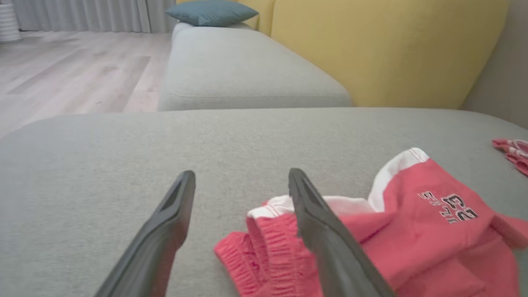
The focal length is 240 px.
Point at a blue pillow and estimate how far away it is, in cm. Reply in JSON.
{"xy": [215, 12], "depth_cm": 151.2}
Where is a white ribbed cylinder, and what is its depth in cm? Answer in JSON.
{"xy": [8, 35], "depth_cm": 235.2}
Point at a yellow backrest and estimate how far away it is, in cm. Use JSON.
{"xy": [397, 29], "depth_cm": 58.4}
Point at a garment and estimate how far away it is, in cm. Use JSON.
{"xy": [436, 240], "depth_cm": 16.1}
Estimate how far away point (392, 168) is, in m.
0.266
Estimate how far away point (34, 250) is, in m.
0.194
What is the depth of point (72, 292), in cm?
17.1
